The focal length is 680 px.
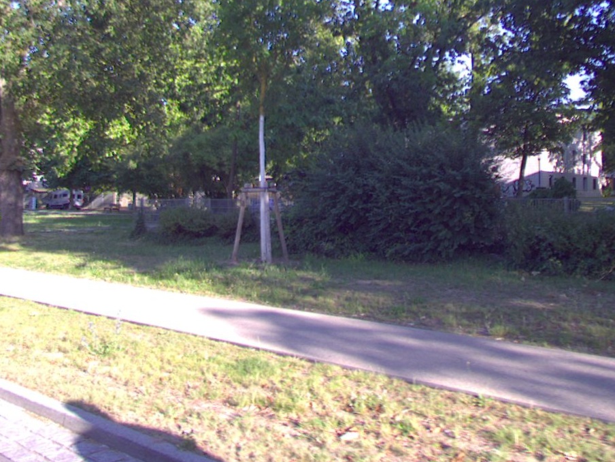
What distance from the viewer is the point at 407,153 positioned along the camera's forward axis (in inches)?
458

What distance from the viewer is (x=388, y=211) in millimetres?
11883

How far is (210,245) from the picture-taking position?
1604 cm

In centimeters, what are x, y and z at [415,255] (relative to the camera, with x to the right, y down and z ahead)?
(184, 41, 1149)

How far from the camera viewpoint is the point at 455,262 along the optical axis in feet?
36.6

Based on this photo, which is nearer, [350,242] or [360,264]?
[360,264]

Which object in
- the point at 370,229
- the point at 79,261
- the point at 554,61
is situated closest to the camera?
the point at 370,229

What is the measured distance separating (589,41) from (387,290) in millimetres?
25924

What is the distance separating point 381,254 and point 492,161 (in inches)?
97.4

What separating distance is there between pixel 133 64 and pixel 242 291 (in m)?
12.9

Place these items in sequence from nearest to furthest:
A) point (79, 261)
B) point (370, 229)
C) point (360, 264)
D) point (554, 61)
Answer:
1. point (360, 264)
2. point (370, 229)
3. point (79, 261)
4. point (554, 61)

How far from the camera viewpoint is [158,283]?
11.2m

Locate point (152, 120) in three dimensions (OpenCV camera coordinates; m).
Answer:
(-4.47, -3.11, 19.63)

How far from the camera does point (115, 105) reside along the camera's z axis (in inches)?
796

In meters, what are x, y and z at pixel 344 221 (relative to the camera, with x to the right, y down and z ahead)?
(0.67, -0.17, 12.00)

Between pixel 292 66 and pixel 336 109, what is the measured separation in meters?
6.61

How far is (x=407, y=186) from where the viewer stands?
38.0 ft

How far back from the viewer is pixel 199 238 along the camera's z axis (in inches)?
650

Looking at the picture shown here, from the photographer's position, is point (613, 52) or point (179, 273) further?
point (613, 52)

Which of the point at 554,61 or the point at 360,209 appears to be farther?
the point at 554,61

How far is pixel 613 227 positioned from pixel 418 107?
75.4ft

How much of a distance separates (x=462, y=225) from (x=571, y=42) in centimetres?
1974

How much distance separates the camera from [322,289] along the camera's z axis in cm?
923
